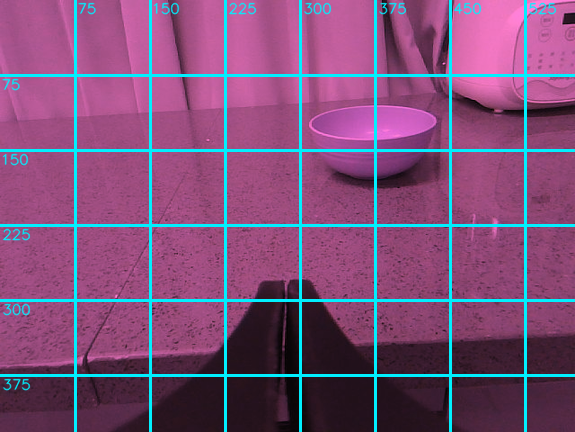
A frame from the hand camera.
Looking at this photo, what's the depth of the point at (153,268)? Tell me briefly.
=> Approximately 0.358 meters.
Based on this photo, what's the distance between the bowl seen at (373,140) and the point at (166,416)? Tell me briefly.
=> 0.392 meters or so.
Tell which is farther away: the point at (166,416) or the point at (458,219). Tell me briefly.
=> The point at (458,219), I'd say.
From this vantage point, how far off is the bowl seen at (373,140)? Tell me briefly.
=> The depth is 0.431 meters.
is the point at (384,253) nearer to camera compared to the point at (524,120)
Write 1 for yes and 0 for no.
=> 1
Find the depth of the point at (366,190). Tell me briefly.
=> Approximately 0.466 meters.
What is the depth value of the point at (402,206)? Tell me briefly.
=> Roughly 0.428 meters from the viewpoint.
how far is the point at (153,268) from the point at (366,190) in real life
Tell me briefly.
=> Somewhere around 0.226 meters.
